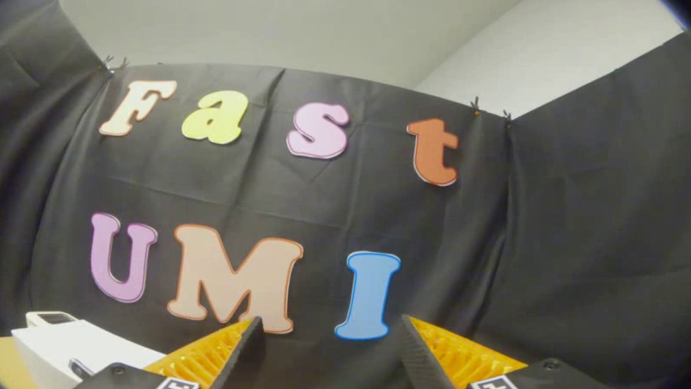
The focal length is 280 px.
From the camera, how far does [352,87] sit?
986 millimetres

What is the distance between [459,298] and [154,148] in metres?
1.201

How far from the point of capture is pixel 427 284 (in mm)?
839

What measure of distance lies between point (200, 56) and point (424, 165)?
7.731 feet

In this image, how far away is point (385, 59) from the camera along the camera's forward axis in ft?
7.018

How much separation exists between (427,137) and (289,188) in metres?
0.553

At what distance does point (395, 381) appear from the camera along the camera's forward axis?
28.58 inches

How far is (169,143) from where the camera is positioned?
761 millimetres

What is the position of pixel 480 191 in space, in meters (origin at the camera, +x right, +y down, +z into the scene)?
(0.508, -0.016, 0.951)

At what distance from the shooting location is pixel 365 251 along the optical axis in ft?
2.734

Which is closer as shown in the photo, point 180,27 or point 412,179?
point 412,179

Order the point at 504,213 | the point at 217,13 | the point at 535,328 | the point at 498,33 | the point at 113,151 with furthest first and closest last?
the point at 217,13
the point at 498,33
the point at 504,213
the point at 113,151
the point at 535,328

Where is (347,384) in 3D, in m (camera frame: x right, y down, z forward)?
(0.015, 0.688, 0.687)

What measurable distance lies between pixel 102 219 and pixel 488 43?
2.278 metres

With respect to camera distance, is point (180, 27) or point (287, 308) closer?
point (287, 308)

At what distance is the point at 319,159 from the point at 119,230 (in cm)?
70.4

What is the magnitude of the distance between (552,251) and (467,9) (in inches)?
71.71

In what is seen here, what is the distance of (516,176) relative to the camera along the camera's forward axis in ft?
3.131

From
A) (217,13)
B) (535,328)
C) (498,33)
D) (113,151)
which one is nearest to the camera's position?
(535,328)

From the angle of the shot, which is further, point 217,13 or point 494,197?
point 217,13

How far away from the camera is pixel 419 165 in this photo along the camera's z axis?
94.2cm

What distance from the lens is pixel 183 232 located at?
693 millimetres

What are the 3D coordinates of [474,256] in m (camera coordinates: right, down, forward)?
(0.457, 0.241, 0.870)
